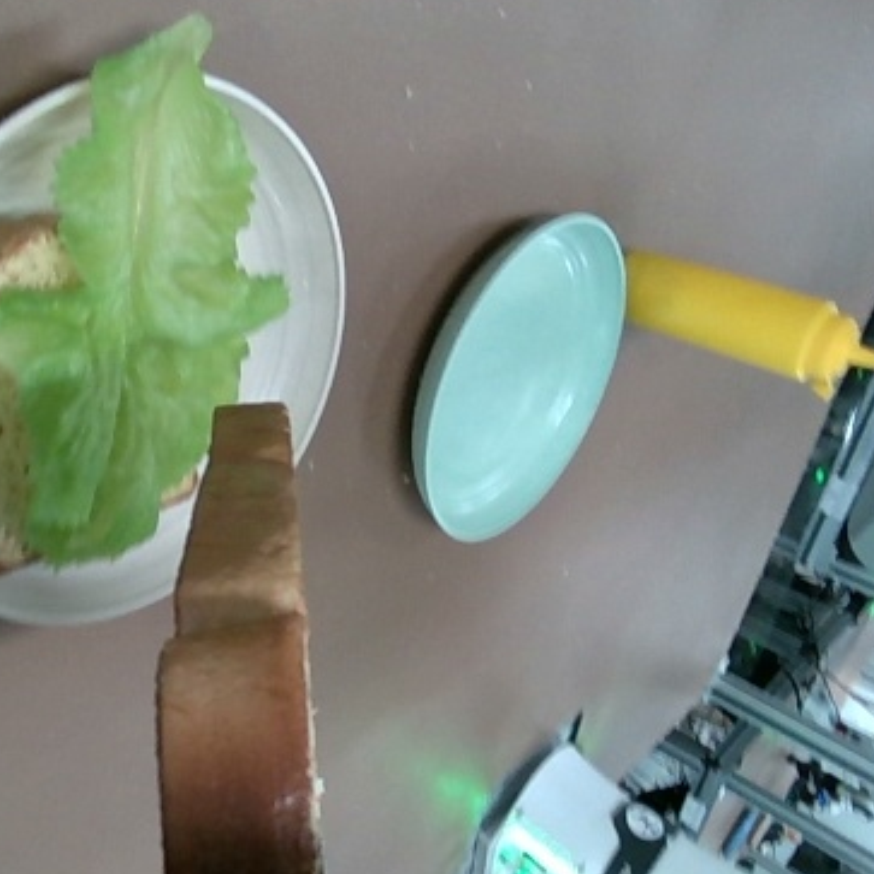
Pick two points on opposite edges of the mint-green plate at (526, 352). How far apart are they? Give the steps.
Physical size: about 20.0 cm
Opposite edges: (445, 530), (589, 215)
Size in the image = sqrt((589 - 445)^2 + (530 - 215)^2) = 346 px
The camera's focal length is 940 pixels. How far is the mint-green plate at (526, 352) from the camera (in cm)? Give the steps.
Depth = focal length * physical size / size in the image = 940 * 20.0 / 346 = 54.3 cm
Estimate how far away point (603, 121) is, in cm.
54.5
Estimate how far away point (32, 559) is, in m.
0.31
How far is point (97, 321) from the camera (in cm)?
28.4
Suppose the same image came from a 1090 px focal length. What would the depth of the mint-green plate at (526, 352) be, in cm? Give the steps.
Depth = focal length * physical size / size in the image = 1090 * 20.0 / 346 = 63.0 cm
